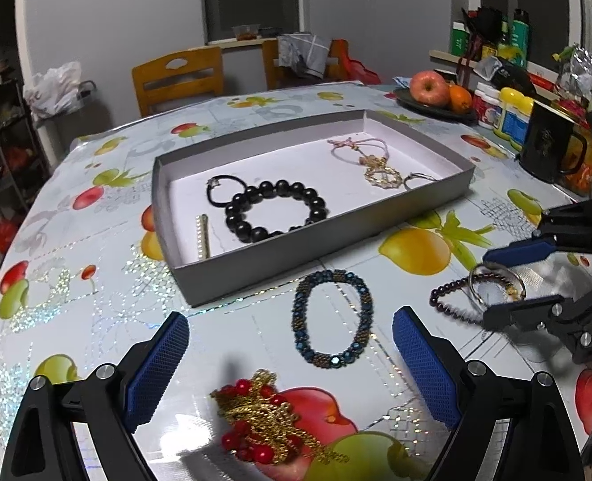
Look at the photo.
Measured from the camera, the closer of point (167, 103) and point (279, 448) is point (279, 448).
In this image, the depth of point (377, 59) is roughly 1234 millimetres.
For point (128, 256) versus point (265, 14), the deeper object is point (265, 14).
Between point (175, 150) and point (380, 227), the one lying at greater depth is point (175, 150).
